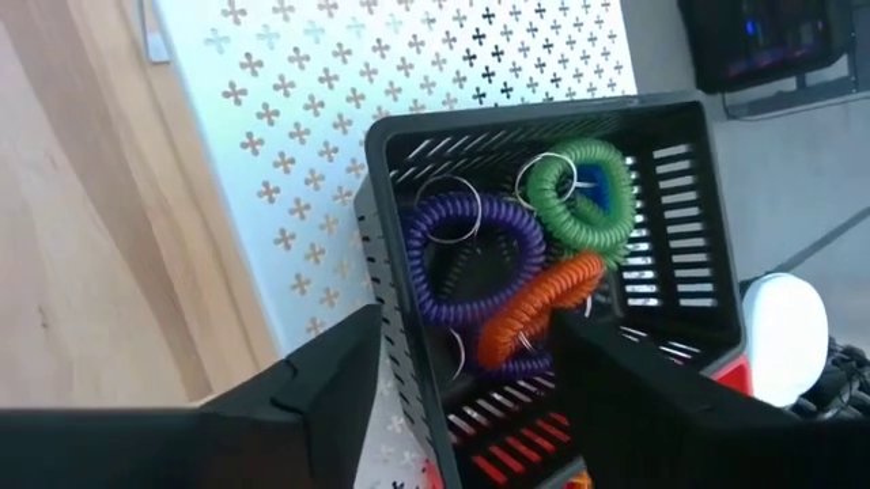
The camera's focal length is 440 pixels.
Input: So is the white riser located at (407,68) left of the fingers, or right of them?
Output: left
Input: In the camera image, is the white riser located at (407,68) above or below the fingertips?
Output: above
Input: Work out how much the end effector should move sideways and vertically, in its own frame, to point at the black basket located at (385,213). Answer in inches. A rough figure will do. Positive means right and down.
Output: (-1, -1)
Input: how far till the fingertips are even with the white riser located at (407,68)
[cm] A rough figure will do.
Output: 8
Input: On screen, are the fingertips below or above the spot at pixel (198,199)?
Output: below
